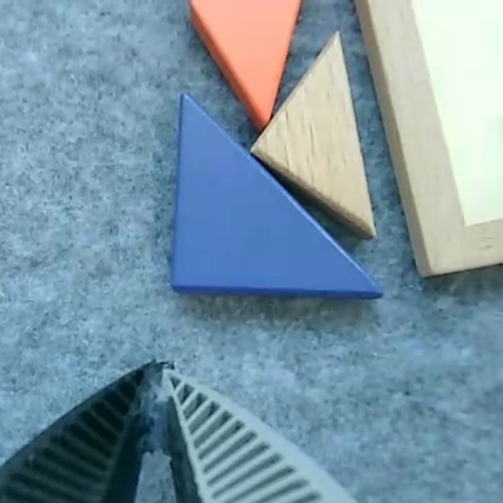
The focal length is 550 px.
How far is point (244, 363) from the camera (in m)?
0.129
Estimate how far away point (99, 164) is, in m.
0.134
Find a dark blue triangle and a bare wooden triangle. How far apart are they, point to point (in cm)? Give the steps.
Dark blue triangle: pixel (246, 225), depth ≈ 12.0 cm
Bare wooden triangle: pixel (319, 139), depth ≈ 12.0 cm
Offset in the image plane ≈ 2.4 cm
Depth offset = 12.0 − 12.0 = 0.0 cm
Distance = √(offset in the image plane² + depth offset²) = √(2.4² + 0.0²) = 2.4 cm
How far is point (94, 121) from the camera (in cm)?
13.4
